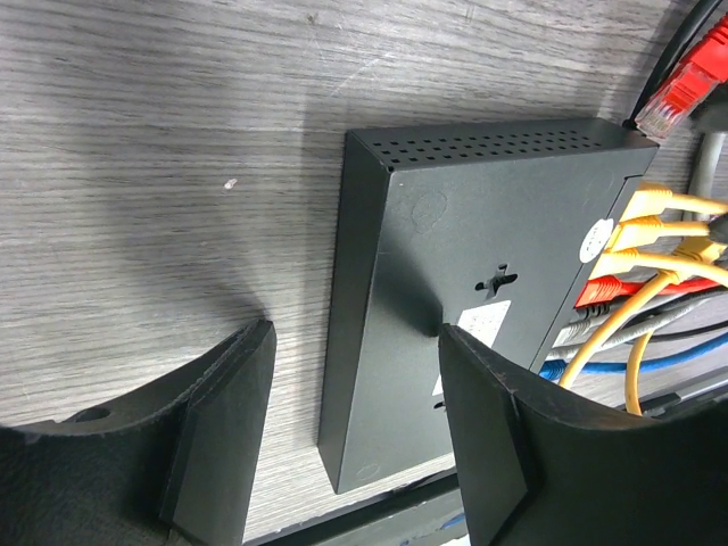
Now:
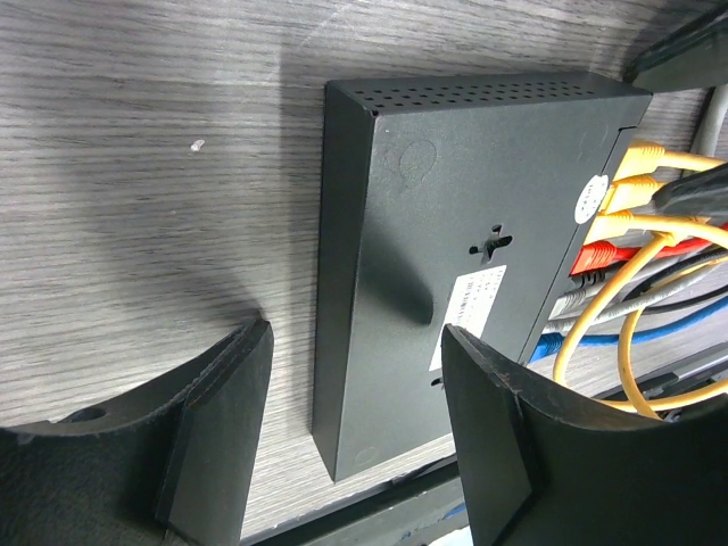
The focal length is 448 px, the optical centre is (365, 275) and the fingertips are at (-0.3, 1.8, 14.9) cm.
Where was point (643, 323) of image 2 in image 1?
[649, 351]
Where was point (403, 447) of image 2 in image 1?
[405, 464]
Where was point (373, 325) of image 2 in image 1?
[382, 350]
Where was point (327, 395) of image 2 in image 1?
[334, 409]
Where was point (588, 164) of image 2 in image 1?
[594, 209]
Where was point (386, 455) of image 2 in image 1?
[388, 471]
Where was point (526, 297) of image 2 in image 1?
[530, 328]
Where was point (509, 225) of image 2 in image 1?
[514, 264]
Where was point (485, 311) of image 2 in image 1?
[489, 341]
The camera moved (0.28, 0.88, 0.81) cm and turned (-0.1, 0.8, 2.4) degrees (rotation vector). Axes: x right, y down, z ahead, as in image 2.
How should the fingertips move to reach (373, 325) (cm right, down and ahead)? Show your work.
In image 1: (382, 350)
Lens distortion: small
Without the rotation = (382, 350) rotated by (0.1, -0.8, -2.4) degrees = (379, 349)
Parallax in y = 349 - 325 = 24 px
Pixels from centre = 349 - 275 = 74 px
Depth = (focal length · move down - pixels from centre · move ahead) / parallax = (448 · 0.88 - 74 · 0.81) / 24 = (394.24 - 59.94) / 24 = 334.3 / 24 = 13.9 cm
Right of the camera = (x - centre x) · depth / focal length = (373 - 365) · 13.9 / 448 = 0.2 cm
Down from the camera = (y - centre y) · depth / focal length = (325 - 275) · 13.9 / 448 = 1.6 cm
From the fingertips = (right, down, depth) - fingertips = (0.2, 1.6, 13.9) - (-0.3, 1.8, 14.9) = (0.5, -0.2, -1.0) cm
Between the fingers? yes
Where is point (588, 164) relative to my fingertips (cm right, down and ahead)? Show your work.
In image 1: (594, 209)
Lens distortion: small
Without the rotation = (594, 209) rotated by (0.1, -0.8, -2.4) degrees = (583, 199)
Parallax in y = 199 - 164 = 35 px
Pixels from centre = 199 - 275 = -76 px
Depth = (focal length · move down - pixels from centre · move ahead) / parallax = (448 · 0.88 - (-76) · 0.81) / 35 = (394.24 - (-61.56)) / 35 = 455.8 / 35 = 13.0 cm
Right of the camera ≈ 6.6 cm
Down from the camera ≈ -3.3 cm
From the fingertips = (right, down, depth) - fingertips = (6.6, -3.3, 13.0) - (-0.3, 1.8, 14.9) = (6.9, -5.1, -1.9) cm
Between the fingers? no
